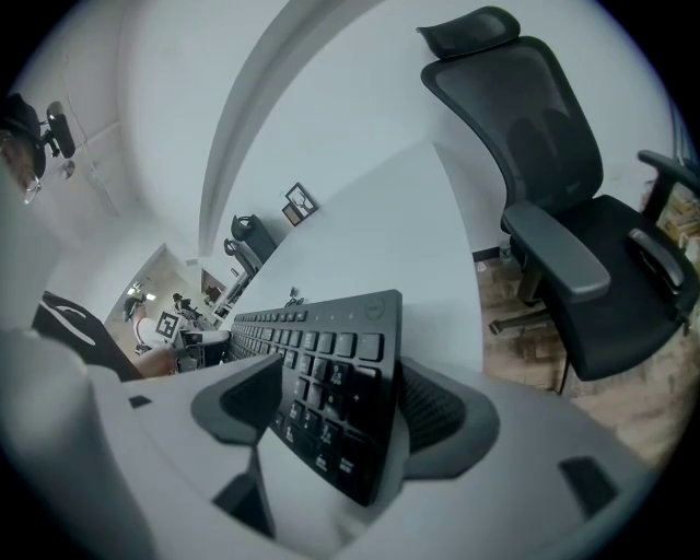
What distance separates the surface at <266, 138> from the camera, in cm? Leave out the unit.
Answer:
68.0
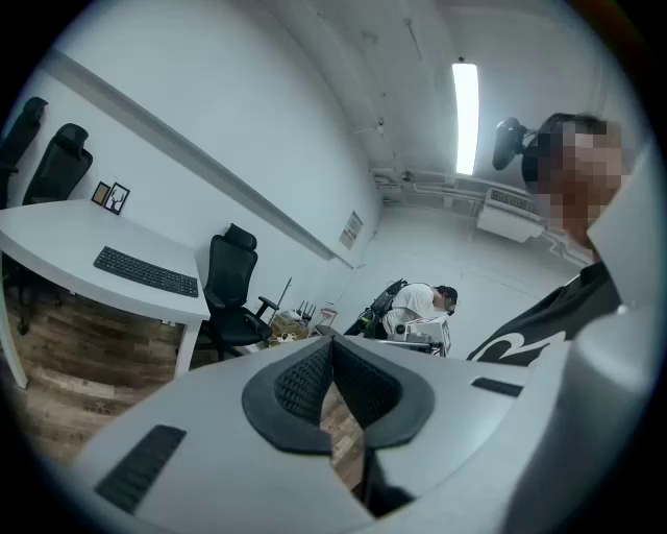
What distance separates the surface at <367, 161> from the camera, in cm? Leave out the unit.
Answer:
220.0
